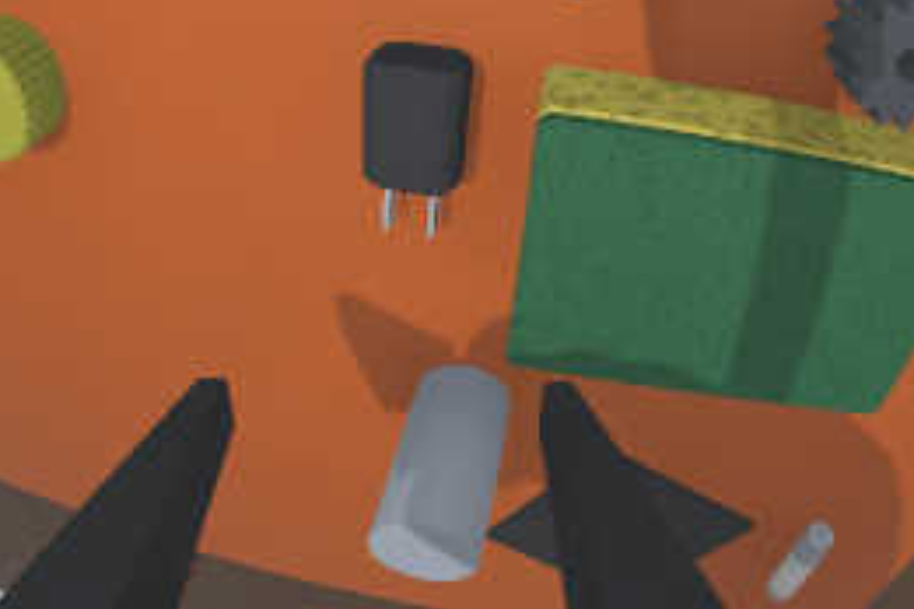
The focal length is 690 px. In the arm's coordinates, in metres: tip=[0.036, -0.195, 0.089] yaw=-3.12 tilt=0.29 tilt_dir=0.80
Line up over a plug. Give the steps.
Plug: at (414, 120)
Where the gripper would land: (440, 245)
Offset right in the picture ≈ -0.003 m
Offset up in the picture ≈ 0.052 m
Picture right, in the arm's axes = (cos(yaw), sin(yaw)) = (cos(-3.12), sin(-3.12)) = (-1.000, -0.022)
Picture up, in the arm's axes = (-sin(yaw), cos(yaw)) = (0.022, -1.000)
Move = offset right × picture right + offset up × picture up = -0.003 × (-1.000, -0.022) + 0.052 × (0.022, -1.000) = (0.004, -0.052) m
Goal = tip + move = (0.036, -0.195) + (0.004, -0.052) = (0.040, -0.247) m
Length of the move = √(0.004² + (-0.052)²) = 0.052 m
Already lined up (within 0.02 m)? 0.052 ≥ 0.02, so no
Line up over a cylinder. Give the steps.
Cylinder: at (442, 477)
Where the gripper would land: (440, 245)
Offset right in the picture ≈ 0.012 m
Offset up in the picture ≈ -0.050 m
Picture right, in the arm's axes = (cos(yaw), sin(yaw)) = (cos(-3.12), sin(-3.12)) = (-1.000, -0.022)
Picture up, in the arm's axes = (-sin(yaw), cos(yaw)) = (0.022, -1.000)
Move = offset right × picture right + offset up × picture up = 0.012 × (-1.000, -0.022) + (-0.050) × (0.022, -1.000) = (-0.013, 0.050) m
Goal = tip + move = (0.036, -0.195) + (-0.013, 0.050) = (0.023, -0.145) m
Length of the move = √((-0.013)² + 0.050²) = 0.052 m
Already lined up (within 0.02 m)? 0.052 ≥ 0.02, so no
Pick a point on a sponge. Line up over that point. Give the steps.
Sponge: at (730, 243)
Where the gripper would land: (440, 245)
Offset right in the picture ≈ 0.075 m
Offset up in the picture ≈ 0.038 m
Picture right, in the arm's axes = (cos(yaw), sin(yaw)) = (cos(-3.12), sin(-3.12)) = (-1.000, -0.022)
Picture up, in the arm's axes = (-sin(yaw), cos(yaw)) = (0.022, -1.000)
Move = offset right × picture right + offset up × picture up = 0.075 × (-1.000, -0.022) + 0.038 × (0.022, -1.000) = (-0.074, -0.040) m
Goal = tip + move = (0.036, -0.195) + (-0.074, -0.040) = (-0.038, -0.235) m
Length of the move = √((-0.074)² + (-0.040)²) = 0.084 m
Already lined up (within 0.02 m)? 0.084 ≥ 0.02, so no
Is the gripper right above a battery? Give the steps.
Battery: at (800, 561)
Where the gripper would land: (440, 245)
Offset right in the picture ≈ 0.169 m
Offset up in the picture ≈ -0.136 m
Picture right, in the arm's axes = (cos(yaw), sin(yaw)) = (cos(-3.12), sin(-3.12)) = (-1.000, -0.022)
Picture up, in the arm's axes = (-sin(yaw), cos(yaw)) = (0.022, -1.000)
Move = offset right × picture right + offset up × picture up = 0.169 × (-1.000, -0.022) + (-0.136) × (0.022, -1.000) = (-0.172, 0.132) m
Goal = tip + move = (0.036, -0.195) + (-0.172, 0.132) = (-0.136, -0.063) m
Length of the move = √((-0.172)² + 0.132²) = 0.217 m
Lined up (within 0.02 m)? 0.217 ≥ 0.02, so no
